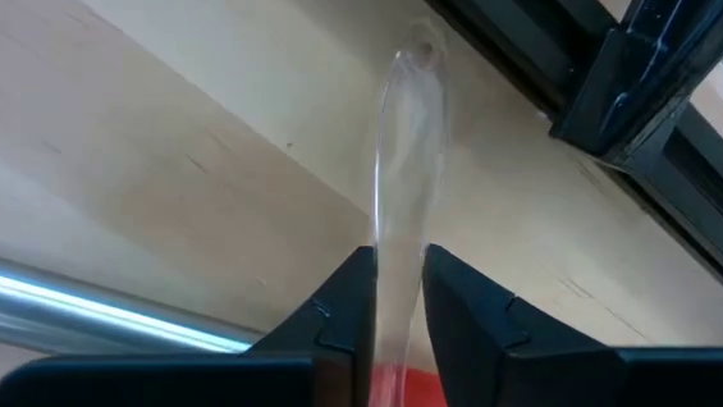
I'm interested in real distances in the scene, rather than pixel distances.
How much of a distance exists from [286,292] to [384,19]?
0.256 ft

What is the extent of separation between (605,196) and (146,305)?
0.13 meters

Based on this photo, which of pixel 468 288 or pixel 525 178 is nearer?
pixel 468 288

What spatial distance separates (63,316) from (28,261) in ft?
0.07

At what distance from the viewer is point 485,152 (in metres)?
0.12

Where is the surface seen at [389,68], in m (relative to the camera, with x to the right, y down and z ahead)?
(0.007, -0.035, 0.107)

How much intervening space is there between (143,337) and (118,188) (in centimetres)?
3.9

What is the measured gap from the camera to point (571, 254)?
12.7 cm

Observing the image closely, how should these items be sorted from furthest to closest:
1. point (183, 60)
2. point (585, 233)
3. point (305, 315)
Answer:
point (585, 233), point (183, 60), point (305, 315)

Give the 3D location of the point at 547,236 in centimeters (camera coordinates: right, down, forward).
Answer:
(5.6, 1.0, 12.5)

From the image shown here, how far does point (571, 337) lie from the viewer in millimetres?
64

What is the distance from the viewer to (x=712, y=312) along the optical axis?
13.9 cm

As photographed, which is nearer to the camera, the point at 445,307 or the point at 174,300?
the point at 445,307

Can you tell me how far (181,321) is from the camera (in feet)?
0.36

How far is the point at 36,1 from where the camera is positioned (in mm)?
95

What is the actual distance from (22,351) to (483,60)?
148 mm

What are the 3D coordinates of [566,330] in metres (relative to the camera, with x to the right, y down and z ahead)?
(0.032, 0.020, 0.066)

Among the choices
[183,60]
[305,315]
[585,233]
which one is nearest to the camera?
[305,315]

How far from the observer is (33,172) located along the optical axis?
10.4 cm

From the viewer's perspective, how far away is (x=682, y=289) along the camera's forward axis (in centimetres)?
13.6

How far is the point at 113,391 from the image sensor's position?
0.04m

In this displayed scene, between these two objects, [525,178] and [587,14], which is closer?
[587,14]
